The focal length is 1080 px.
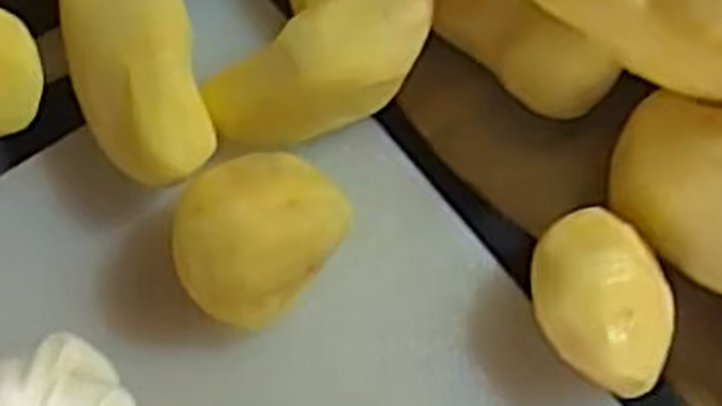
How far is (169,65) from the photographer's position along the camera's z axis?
388mm

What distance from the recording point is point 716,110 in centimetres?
39.8

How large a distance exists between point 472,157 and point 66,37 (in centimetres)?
18.0

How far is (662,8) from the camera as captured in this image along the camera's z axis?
382mm

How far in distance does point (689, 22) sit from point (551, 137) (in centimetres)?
10.0

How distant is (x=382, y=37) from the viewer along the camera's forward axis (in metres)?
0.400

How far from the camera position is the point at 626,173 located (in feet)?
1.358

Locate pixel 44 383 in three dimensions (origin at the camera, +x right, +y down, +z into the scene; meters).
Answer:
(-0.098, 0.056, 0.329)

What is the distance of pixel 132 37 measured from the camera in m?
0.395

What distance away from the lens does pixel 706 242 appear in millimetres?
402

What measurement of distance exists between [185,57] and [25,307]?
0.110 metres

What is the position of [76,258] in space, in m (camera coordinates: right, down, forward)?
(-0.108, 0.021, 0.403)

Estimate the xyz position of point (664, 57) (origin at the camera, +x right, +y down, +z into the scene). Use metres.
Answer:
(0.106, -0.052, 0.393)

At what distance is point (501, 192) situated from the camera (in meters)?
0.470

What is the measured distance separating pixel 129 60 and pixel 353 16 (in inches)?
3.33

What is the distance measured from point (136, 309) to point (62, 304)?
2.9cm

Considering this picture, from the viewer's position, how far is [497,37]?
0.442 meters
